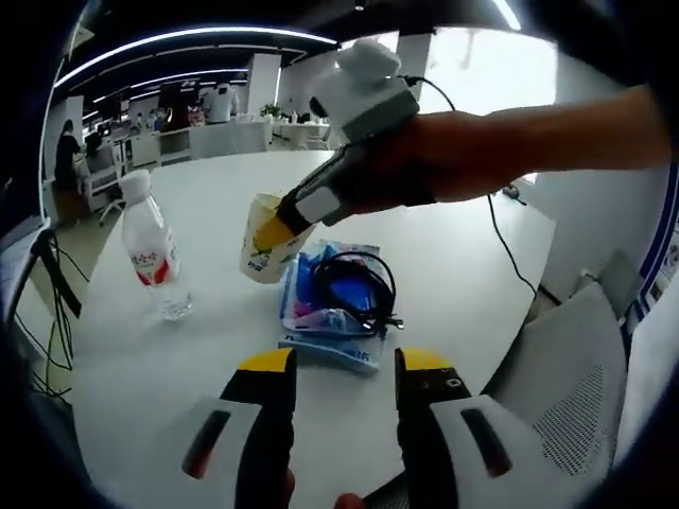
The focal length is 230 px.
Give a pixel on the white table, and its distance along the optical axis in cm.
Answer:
[456,266], 41.2 cm

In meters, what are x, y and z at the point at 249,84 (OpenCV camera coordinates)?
(-2.491, -4.333, 4.134)

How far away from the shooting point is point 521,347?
0.26 meters

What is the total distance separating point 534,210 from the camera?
1.28 meters

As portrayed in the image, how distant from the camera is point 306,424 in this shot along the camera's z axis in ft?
0.51

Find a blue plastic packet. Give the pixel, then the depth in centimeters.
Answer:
[324,319], 22.2 centimeters

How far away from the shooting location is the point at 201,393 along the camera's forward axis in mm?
151

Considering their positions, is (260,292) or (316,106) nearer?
(316,106)

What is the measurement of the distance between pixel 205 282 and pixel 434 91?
130.48 inches

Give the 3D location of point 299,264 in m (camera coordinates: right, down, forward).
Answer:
(-0.065, 0.016, 0.306)

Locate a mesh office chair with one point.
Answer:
(573, 403)

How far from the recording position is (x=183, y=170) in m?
0.68

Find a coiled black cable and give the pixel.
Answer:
(357, 290)

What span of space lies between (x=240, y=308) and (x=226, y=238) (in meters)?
0.17

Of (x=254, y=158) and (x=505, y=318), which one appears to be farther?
(x=254, y=158)

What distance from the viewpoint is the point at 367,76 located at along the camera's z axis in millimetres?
121

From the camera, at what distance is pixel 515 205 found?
3.793 ft

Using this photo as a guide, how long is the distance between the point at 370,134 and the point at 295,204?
7.9 cm

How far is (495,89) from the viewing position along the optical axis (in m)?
1.65

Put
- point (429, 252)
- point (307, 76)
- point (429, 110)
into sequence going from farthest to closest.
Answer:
point (307, 76) → point (429, 110) → point (429, 252)

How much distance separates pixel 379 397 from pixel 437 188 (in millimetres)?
204

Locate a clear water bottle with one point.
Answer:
(149,248)
